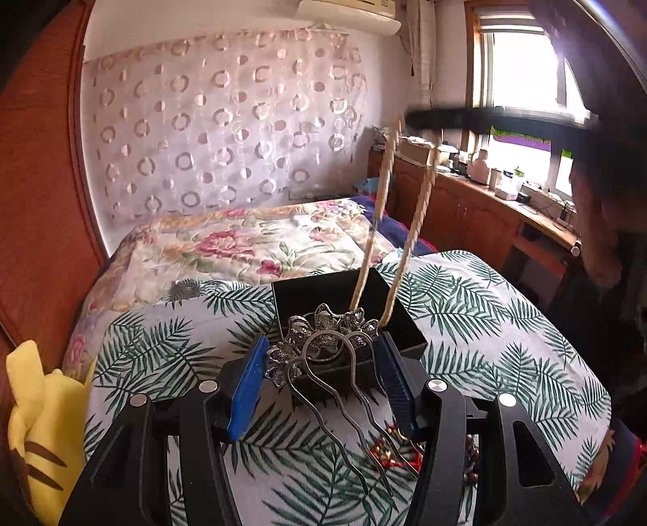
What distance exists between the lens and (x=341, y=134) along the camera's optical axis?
73.49 inches

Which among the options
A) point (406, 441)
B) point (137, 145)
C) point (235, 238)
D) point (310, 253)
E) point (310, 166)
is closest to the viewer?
point (406, 441)

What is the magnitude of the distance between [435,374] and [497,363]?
0.318 feet

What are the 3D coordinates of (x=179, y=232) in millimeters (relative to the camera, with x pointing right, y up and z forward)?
(-715, 214, 1082)

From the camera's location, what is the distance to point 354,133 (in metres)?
1.90

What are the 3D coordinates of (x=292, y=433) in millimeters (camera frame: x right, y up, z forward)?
(-27, -142, 189)

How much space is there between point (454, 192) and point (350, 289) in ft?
4.68

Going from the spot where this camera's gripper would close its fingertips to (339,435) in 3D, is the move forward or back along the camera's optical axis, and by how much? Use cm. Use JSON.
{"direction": "forward", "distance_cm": 5.9}

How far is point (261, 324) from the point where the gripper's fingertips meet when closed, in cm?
18.6

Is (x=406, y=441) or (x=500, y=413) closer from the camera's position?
(x=500, y=413)

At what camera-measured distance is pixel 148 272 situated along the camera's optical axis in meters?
0.78

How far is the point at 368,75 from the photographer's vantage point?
5.289 ft

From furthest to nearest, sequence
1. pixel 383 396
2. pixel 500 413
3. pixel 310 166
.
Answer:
pixel 310 166 > pixel 383 396 > pixel 500 413

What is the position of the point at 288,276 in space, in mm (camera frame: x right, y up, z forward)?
(-119, -5, 841)

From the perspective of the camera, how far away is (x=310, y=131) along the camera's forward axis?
1.78 meters

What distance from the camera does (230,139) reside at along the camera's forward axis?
5.262 ft

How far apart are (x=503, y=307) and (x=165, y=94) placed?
2.17m

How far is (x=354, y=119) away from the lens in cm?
181.9

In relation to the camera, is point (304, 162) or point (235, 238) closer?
point (235, 238)

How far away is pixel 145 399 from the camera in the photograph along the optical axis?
2.35 inches

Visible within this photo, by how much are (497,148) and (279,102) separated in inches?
66.43

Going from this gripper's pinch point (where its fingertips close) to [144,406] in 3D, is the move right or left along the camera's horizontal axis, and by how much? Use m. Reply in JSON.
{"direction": "left", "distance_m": 0.058}

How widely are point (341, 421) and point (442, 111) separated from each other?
25.3 centimetres

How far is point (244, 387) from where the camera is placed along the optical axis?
8.0cm

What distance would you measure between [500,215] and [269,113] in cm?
173.9

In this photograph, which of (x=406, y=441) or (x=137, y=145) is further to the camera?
(x=137, y=145)

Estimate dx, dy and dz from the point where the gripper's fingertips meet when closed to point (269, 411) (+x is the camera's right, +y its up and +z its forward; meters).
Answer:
(-0.051, -0.094, 0.076)
